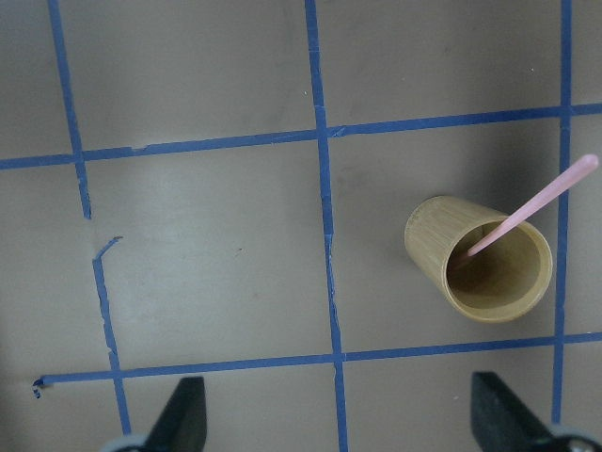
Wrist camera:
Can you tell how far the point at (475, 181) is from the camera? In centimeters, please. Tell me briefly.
It's roughly 43.8 cm from the lens.

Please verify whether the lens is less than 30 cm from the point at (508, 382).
no

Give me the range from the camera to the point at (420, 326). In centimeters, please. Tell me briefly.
The point at (420, 326) sits about 46.8 cm away.

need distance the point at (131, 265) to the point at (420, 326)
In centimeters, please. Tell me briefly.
That's roughly 31.4 cm.

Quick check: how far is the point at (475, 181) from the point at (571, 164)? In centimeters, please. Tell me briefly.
About 9.5 cm, straight-line.

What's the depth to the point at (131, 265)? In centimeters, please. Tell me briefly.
46.0 cm from the camera.

